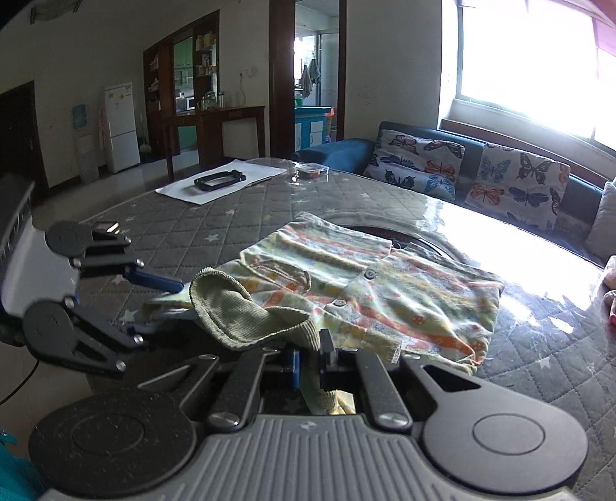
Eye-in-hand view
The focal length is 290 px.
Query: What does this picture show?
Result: Robot grippers are at a table with a grey quilted cover and a colourful patterned shirt on it, in a room with a blue sofa and a bright window.
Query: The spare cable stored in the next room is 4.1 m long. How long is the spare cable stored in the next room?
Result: 4.1 m
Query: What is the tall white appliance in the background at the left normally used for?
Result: Keeping food cold
Query: How much farther from the camera is the grey quilted star-patterned table cover at <216, 231> than the spot at <457, 300> in mm? Answer in a sentence.
Result: Seen from the camera, the grey quilted star-patterned table cover at <216, 231> lies further off than the spot at <457, 300> by about 140 mm.
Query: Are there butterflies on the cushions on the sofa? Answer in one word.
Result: Yes
